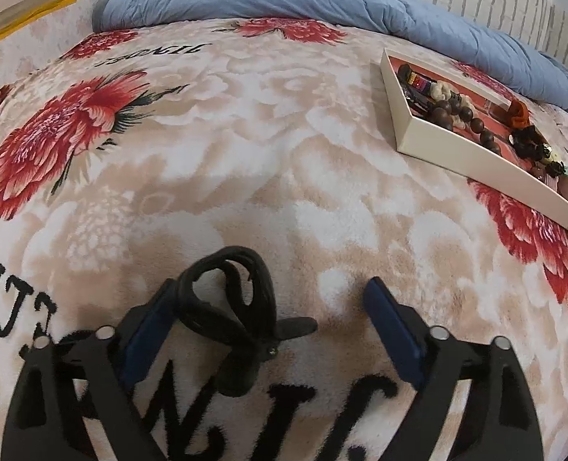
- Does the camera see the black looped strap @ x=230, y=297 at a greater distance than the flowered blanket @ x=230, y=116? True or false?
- false
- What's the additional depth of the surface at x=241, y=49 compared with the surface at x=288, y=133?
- 13.0 cm
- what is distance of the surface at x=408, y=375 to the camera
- 6.6 cm
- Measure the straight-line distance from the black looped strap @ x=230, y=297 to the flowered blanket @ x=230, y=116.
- 15.1 cm
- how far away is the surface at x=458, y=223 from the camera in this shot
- 15.1 cm
